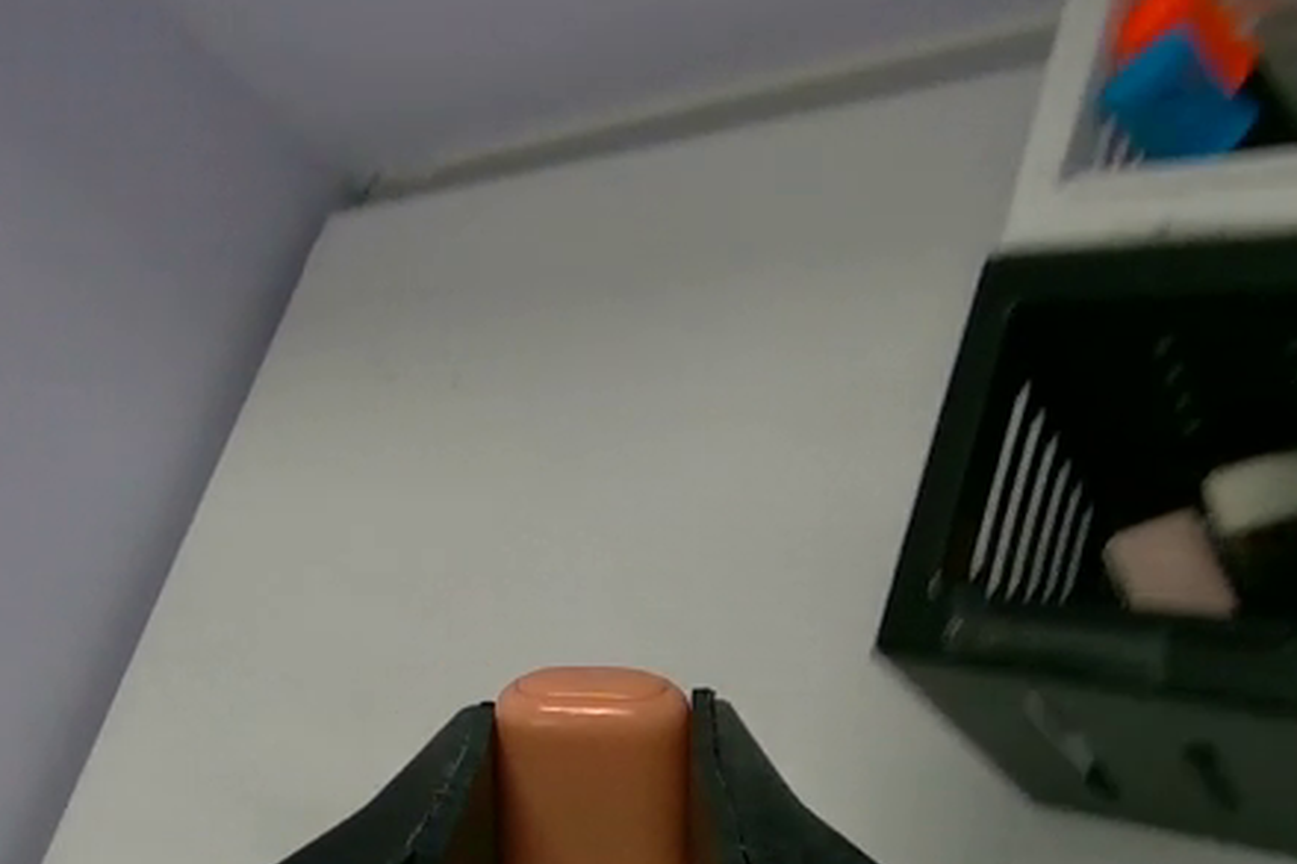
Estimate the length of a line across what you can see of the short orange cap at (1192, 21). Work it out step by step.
Real span ≈ 2.9 cm
Edge pixels: (1131, 7), (1243, 33)
Span in pixels = √((1243 − 1131)² + (33 − 7)²) = 115 px
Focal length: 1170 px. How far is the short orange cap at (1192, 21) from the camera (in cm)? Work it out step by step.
Depth = focal length × real span / span in pixels = 1170 × 2.9 / 115 = 29.5 cm
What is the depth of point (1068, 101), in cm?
29.2
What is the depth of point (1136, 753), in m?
0.264
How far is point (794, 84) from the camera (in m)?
0.564
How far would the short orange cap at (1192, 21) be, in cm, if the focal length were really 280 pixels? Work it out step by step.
Depth = focal length × real span / span in pixels = 280 × 2.9 / 115 = 7.1 cm
